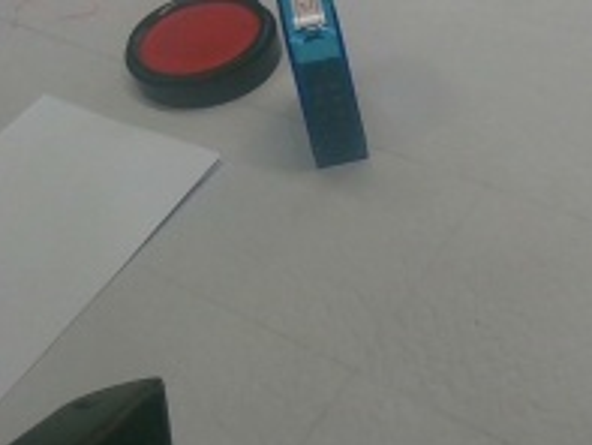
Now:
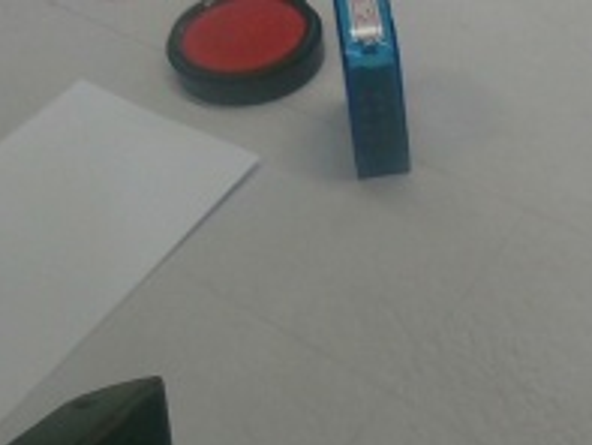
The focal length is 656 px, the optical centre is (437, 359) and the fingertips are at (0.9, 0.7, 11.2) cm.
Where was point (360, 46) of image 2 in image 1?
[303, 34]
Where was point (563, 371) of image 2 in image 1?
[525, 337]
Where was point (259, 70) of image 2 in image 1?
[215, 71]
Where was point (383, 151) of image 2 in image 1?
[338, 140]
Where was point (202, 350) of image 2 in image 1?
[170, 343]
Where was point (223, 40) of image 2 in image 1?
[179, 45]
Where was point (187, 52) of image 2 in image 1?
[145, 60]
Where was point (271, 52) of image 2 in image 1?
[227, 53]
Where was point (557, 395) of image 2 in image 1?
[520, 361]
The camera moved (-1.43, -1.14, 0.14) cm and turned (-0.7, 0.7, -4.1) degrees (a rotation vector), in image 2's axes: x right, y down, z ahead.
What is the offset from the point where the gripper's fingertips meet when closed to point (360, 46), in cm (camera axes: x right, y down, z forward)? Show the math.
Same point in image 1: (303, 34)
Lens distortion: small
With the camera's turn undone = (303, 34) rotated by (0.7, -0.7, 4.1) degrees = (318, 14)
Disparity in x = 318 − 360 = -42 px
Pixels from centre = 318 − 437 = -119 px
Depth = (focal length × move right − pixels from centre × move ahead) ÷ disparity = (656 × (-1.43) − (-119) × 0.14) ÷ (-42) = (-938.08 − (-16.66)) ÷ (-42) = -921.42 ÷ (-42) = 21.9 cm
Right of the camera = (x − centre x) × depth ÷ focal length = (360 − 437) × 21.9 ÷ 656 = -2.6 cm
Down from the camera = (y − centre y) × depth ÷ focal length = (46 − 359) × 21.9 ÷ 656 = -10.4 cm
From the fingertips = (right, down, depth) − fingertips = (-2.6, -10.4, 21.9) − (0.9, 0.7, 11.2) = (-3.5, -11.1, 10.7) cm
Would the fingertips close on that exact spot? no
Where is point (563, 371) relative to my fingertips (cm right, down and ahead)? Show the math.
Same point in image 1: (525, 337)
Lens distortion: small
With the camera's turn undone = (525, 337) rotated by (0.7, -0.7, 4.1) degrees = (519, 335)
Disparity in x = 519 − 563 = -44 px
Pixels from centre = 519 − 437 = 82 px
Depth = (focal length × move right − pixels from centre × move ahead) ÷ disparity = (656 × (-1.43) − 82 × 0.14) ÷ (-44) = (-938.08 − 11.48) ÷ (-44) = -949.56 ÷ (-44) = 21.6 cm
Right of the camera = (x − centre x) × depth ÷ focal length = (563 − 437) × 21.6 ÷ 656 = 4.1 cm
Down from the camera = (y − centre y) × depth ÷ focal length = (371 − 359) × 21.6 ÷ 656 = 0.4 cm
From the fingertips = (right, down, depth) − fingertips = (4.1, 0.4, 21.6) − (0.9, 0.7, 11.2) = (3.2, -0.3, 10.4) cm
Would the fingertips close on that exact spot? no
